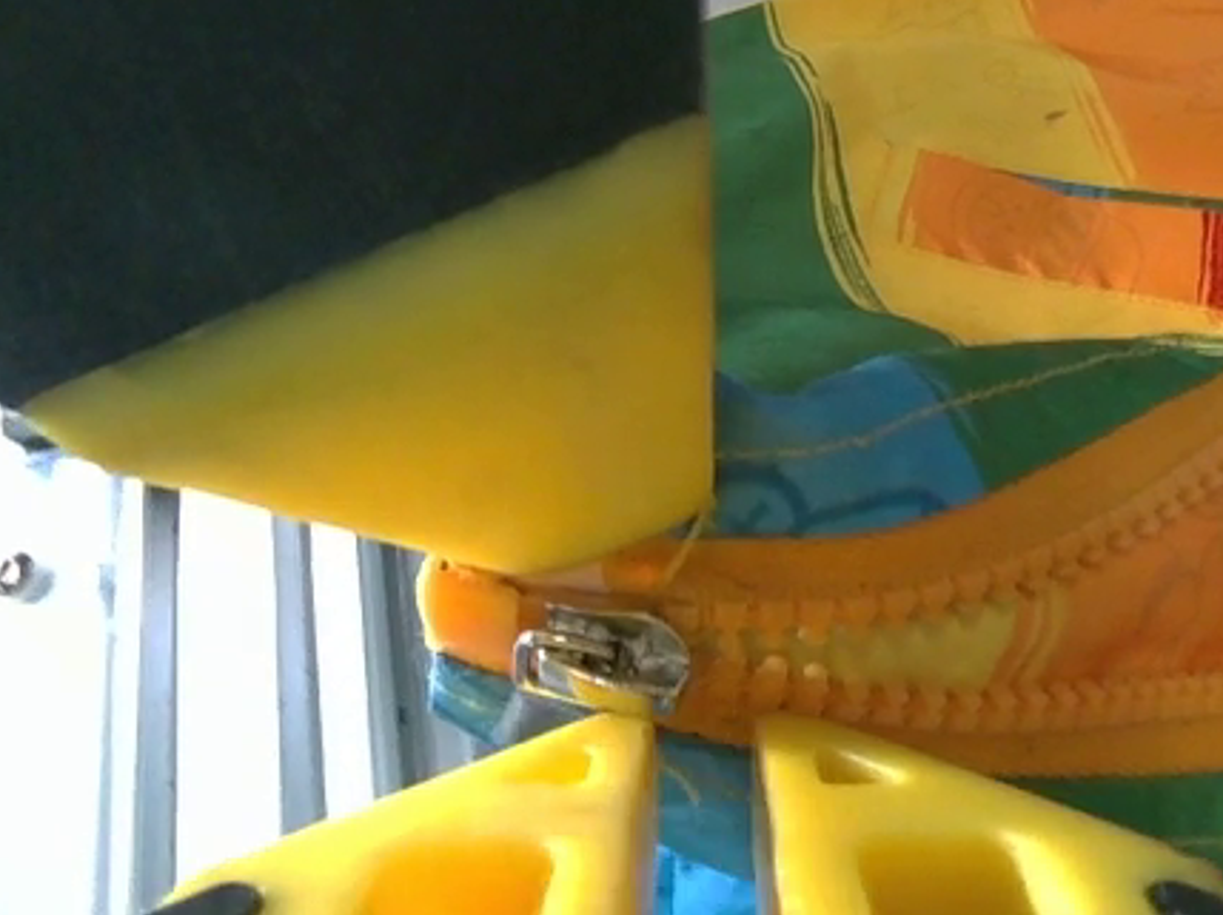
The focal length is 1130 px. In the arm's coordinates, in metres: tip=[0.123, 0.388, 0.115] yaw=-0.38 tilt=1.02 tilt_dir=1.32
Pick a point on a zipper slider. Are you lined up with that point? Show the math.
Zipper slider: at (600, 659)
Spot straight below the gripper: (706, 769)
Gap right in the image ≈ -0.007 m
Gap up in the image ≈ 0.006 m
Image right, in the arm's axes = (cos(yaw), sin(yaw)) = (cos(-0.38), sin(-0.38)) = (0.929, -0.371)
Image up, in the arm's axes = (-sin(yaw), cos(yaw)) = (0.371, 0.929)
Move = gap right × image right + gap up × image up = -0.007 × (0.929, -0.371) + 0.006 × (0.371, 0.929) = (-0.004, 0.008) m
New position = tip + move = (0.123, 0.388) + (-0.004, 0.008) = (0.119, 0.396) m
Distance to move = √((-0.004)² + 0.008²) = 0.009 m
Lined up (within 0.02 m)? 0.009 < 0.02, so yes
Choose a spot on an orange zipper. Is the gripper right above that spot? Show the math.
Orange zipper: at (1070, 714)
Spot straight below the gripper: (706, 769)
Gap right in the image ≈ 0.031 m
Gap up in the image ≈ 0.005 m
Image right, in the arm's axes = (cos(yaw), sin(yaw)) = (cos(-0.38), sin(-0.38)) = (0.929, -0.371)
Image up, in the arm's axes = (-sin(yaw), cos(yaw)) = (0.371, 0.929)
Move = gap right × image right + gap up × image up = 0.031 × (0.929, -0.371) + 0.005 × (0.371, 0.929) = (0.031, -0.007) m
New position = tip + move = (0.123, 0.388) + (0.031, -0.007) = (0.154, 0.381) m
Distance to move = √(0.031² + (-0.007)²) = 0.032 m
Lined up (within 0.02 m)? 0.032 ≥ 0.02, so no
